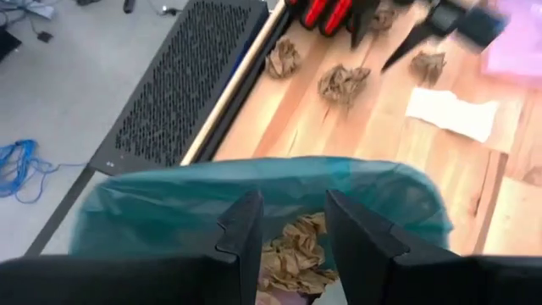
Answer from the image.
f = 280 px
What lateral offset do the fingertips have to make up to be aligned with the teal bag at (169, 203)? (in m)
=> left by 0.074
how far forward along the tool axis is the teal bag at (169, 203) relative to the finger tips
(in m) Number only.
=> 0.051
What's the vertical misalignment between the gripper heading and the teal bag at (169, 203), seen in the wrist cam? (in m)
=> down by 0.030
